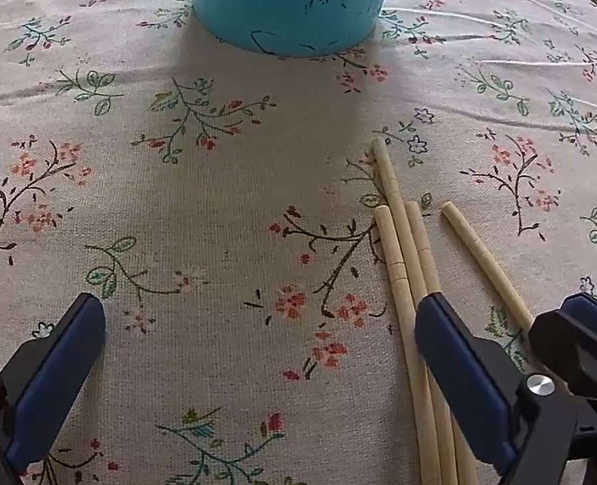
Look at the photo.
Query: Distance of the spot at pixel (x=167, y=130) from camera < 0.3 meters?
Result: yep
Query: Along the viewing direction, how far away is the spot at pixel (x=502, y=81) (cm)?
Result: around 19.0 centimeters
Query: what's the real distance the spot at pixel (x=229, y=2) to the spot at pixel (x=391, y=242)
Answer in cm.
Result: around 12.1 centimeters
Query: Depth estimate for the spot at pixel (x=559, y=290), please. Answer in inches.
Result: around 5.6 inches
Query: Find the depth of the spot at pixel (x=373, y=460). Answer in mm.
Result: around 109 millimeters
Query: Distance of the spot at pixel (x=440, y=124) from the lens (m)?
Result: around 0.170 meters
